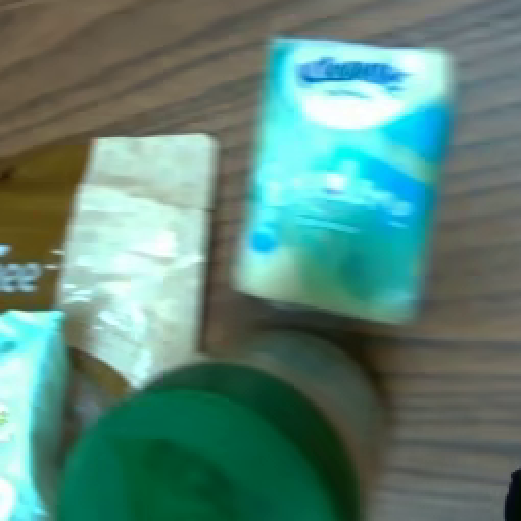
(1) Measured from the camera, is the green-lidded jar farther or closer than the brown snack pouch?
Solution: Closer
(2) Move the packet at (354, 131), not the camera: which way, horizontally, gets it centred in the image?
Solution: Left
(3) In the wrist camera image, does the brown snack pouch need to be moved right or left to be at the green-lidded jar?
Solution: Right
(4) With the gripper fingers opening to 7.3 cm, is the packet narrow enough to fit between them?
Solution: Yes
